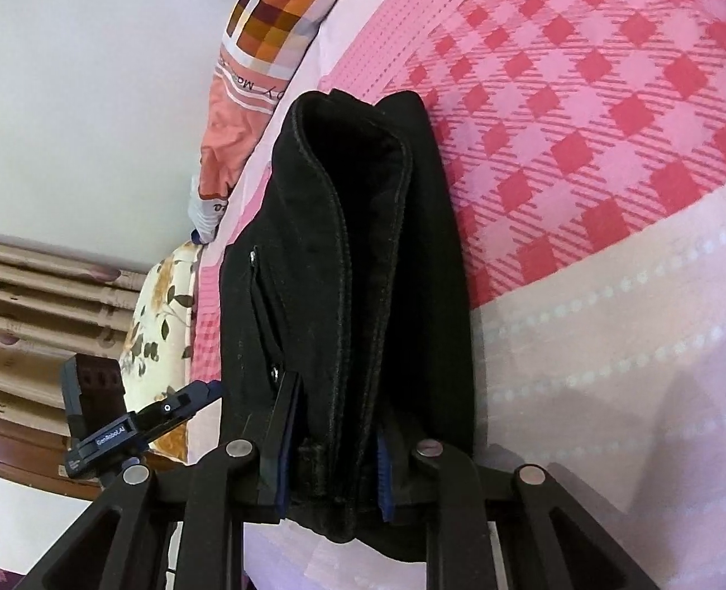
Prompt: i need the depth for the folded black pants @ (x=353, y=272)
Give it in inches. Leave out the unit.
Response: 4.4

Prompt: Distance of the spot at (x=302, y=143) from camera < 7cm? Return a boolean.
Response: false

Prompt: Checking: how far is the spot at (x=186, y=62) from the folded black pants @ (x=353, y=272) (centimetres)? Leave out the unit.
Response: 71.4

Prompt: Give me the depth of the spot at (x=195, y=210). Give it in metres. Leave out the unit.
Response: 0.757

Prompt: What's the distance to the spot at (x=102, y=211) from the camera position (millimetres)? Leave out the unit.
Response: 881

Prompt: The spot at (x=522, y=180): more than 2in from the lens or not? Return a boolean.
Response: true

